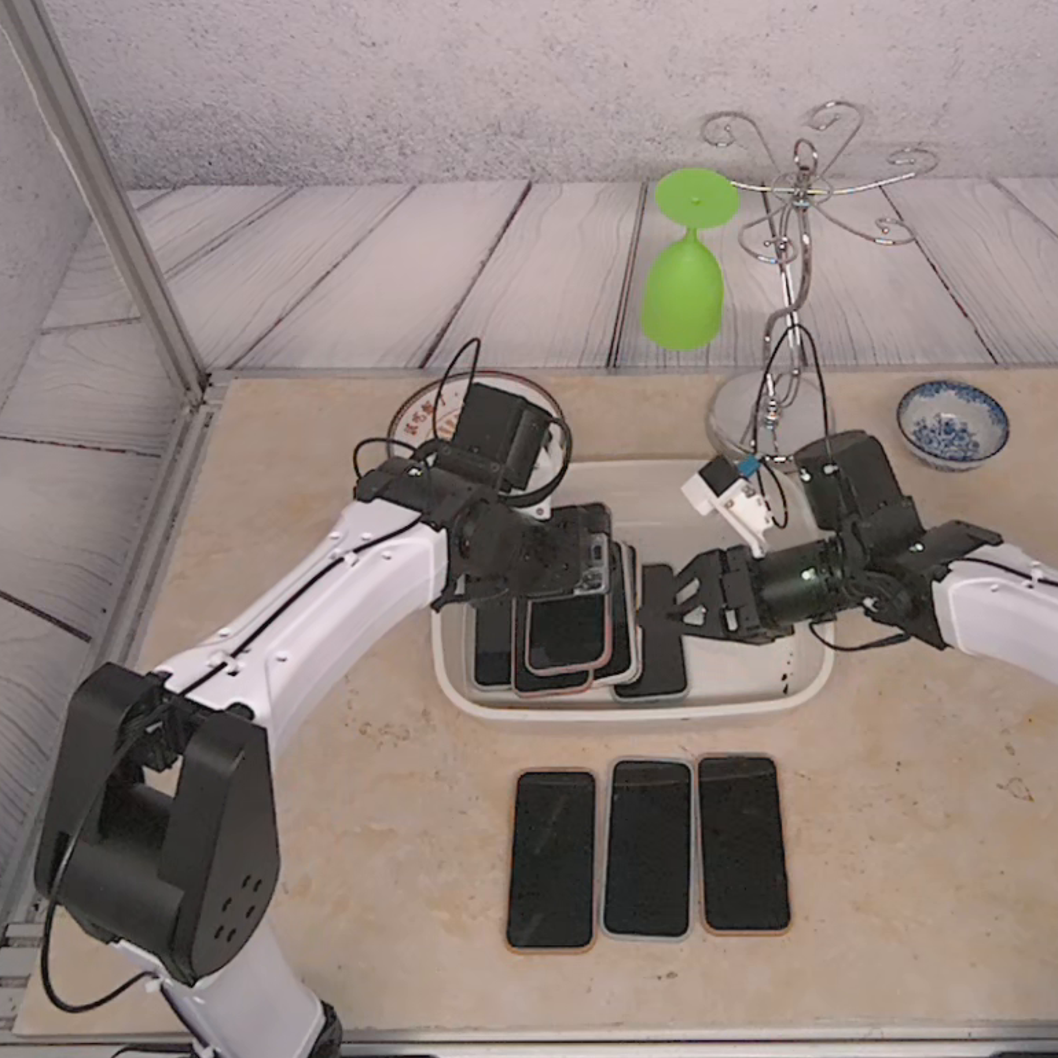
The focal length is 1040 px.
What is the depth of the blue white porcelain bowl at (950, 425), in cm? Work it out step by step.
Real size ≈ 12.2 cm
Edges: (893, 425), (1007, 425)
Size in pixels = 1007 - 893 = 114 px
Distance from the camera = focal length * real size / size in pixels = 1040 * 12.2 / 114 = 111.3 cm
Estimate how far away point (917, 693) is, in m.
0.97
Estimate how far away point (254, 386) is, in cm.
125.1
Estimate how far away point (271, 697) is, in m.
0.49
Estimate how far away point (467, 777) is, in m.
0.92
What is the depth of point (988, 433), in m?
1.14
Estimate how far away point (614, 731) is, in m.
0.94
